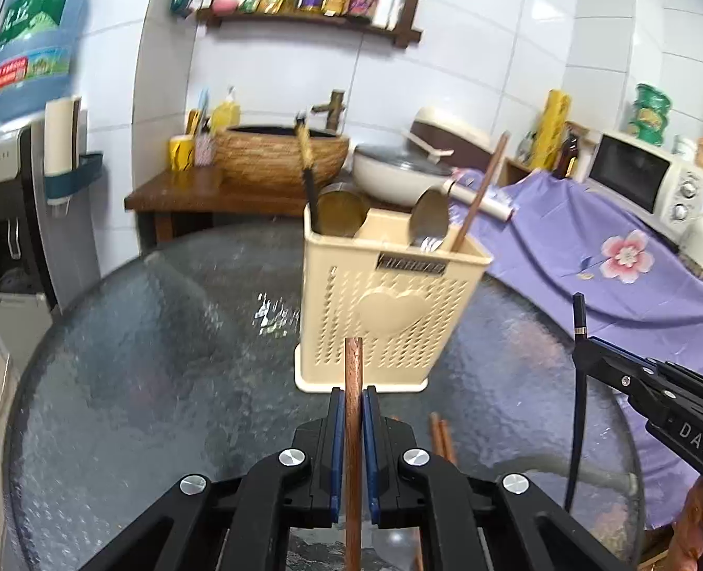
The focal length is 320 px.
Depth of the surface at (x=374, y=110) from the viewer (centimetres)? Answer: around 105.9 centimetres
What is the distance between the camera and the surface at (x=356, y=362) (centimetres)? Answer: around 12.9 centimetres
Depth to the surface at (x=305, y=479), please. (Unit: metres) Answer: around 0.070 metres
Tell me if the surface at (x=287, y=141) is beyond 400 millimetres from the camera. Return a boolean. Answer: true
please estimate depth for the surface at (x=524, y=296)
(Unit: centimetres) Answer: around 55.1 centimetres
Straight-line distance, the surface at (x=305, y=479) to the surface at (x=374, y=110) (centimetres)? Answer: around 121.5 centimetres
